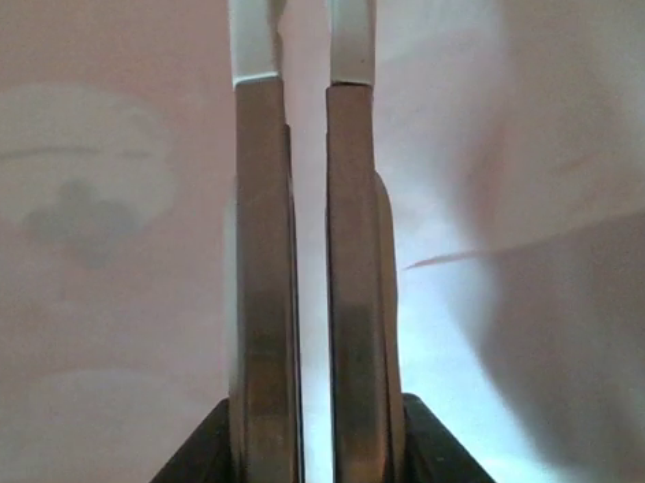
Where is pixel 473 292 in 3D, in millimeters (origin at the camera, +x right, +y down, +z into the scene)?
(59, 20, 211)

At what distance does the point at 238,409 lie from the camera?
0.077 m

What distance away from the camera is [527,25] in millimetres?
172

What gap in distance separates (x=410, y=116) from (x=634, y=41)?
0.079 m

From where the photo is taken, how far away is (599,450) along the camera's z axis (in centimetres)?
19.3

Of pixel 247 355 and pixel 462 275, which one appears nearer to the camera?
pixel 247 355

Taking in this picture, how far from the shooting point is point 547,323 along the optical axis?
19.4cm

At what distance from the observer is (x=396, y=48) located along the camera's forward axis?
0.674 feet

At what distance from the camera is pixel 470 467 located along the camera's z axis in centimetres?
6.6

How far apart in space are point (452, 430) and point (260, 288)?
0.606 feet

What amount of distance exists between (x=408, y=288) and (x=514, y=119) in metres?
0.083

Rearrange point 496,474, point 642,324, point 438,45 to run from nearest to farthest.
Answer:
point 642,324 < point 438,45 < point 496,474

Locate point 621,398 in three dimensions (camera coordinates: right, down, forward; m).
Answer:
(0.102, 0.054, 0.183)

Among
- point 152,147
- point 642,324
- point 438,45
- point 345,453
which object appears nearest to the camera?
point 345,453

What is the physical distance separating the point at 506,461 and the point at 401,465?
166 mm

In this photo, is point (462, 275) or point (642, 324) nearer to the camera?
point (642, 324)

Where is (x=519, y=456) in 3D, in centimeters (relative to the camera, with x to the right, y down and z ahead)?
(8.0, 8.7, 21.6)

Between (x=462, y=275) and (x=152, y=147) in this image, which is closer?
(x=462, y=275)

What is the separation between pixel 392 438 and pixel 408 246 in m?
0.154

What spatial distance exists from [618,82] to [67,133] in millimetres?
228

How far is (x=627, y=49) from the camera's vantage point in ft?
0.513

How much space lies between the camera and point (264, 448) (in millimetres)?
75

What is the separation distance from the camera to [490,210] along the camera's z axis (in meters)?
0.197
